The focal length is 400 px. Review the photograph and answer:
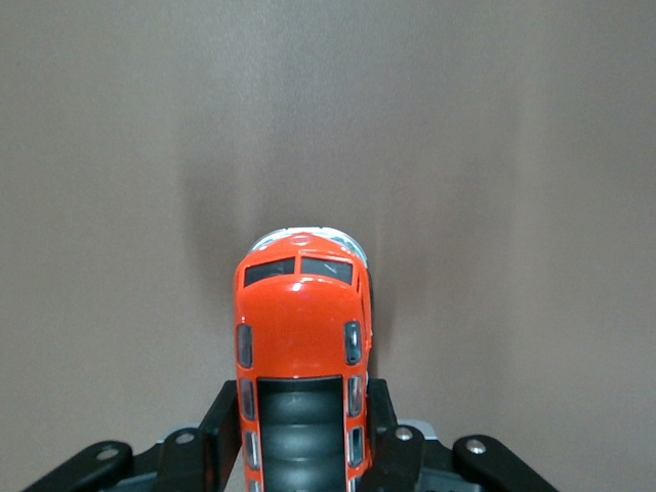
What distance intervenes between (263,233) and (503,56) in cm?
11.9

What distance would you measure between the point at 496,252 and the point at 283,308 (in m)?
0.10

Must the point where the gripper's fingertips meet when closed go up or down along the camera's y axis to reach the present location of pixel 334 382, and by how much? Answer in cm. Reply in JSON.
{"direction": "up", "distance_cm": 2.0}

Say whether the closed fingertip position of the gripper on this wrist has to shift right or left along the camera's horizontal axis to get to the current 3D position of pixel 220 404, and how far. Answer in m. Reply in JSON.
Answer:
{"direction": "left", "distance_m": 0.029}

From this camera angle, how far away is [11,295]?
0.16m

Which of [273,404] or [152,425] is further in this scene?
[152,425]

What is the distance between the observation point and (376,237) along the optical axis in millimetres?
163

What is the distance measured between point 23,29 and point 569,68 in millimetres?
212

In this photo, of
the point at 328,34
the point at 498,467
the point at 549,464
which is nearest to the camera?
the point at 498,467

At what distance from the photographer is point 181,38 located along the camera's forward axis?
15.1 cm

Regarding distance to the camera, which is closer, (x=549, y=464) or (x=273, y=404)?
(x=273, y=404)

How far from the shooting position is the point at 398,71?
6.11 inches

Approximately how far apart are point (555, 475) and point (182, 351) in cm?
17.5

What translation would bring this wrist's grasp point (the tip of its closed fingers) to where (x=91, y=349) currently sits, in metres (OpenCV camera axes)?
(-0.090, -0.021, 0.000)

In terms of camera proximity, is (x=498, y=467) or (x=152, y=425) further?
(x=152, y=425)

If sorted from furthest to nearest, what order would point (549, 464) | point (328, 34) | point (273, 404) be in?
point (549, 464) → point (328, 34) → point (273, 404)

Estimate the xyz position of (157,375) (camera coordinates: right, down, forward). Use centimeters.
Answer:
(-7.3, 5.3, 16.7)

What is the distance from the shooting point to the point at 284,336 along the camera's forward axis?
0.401ft

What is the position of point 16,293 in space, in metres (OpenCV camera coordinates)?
(-0.128, 0.018, 0.160)

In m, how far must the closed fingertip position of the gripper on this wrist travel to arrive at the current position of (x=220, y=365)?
0.04

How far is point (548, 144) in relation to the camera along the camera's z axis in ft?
0.53

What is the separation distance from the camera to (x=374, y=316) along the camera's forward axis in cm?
16.8

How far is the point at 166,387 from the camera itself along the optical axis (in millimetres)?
168

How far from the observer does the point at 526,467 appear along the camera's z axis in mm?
98

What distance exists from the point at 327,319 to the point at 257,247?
0.04 m

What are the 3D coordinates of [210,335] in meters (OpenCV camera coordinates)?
(-0.050, 0.036, 0.166)

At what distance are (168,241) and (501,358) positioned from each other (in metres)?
0.15
